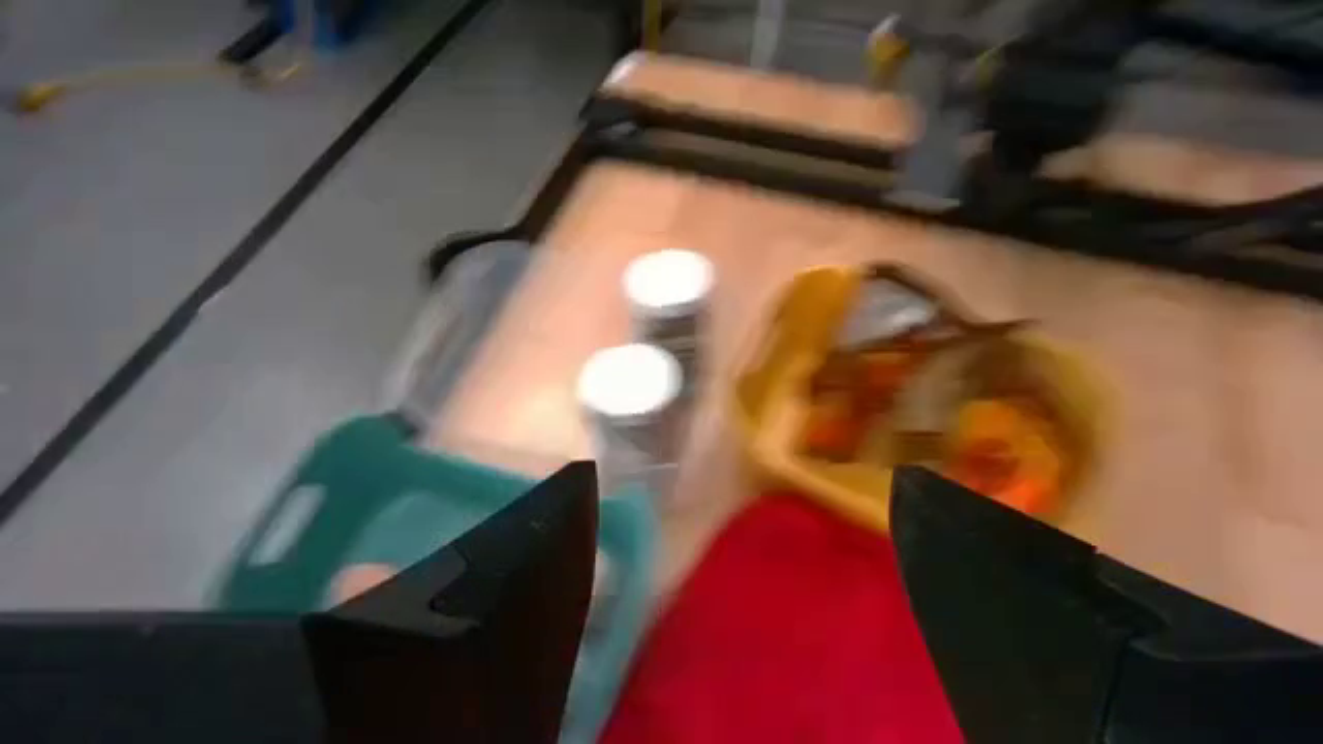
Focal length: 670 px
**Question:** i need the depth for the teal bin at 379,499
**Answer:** Around 41.4 centimeters.

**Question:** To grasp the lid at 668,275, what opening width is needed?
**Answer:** Around 4.0 centimeters.

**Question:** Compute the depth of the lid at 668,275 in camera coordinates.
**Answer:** Around 39.5 centimeters.

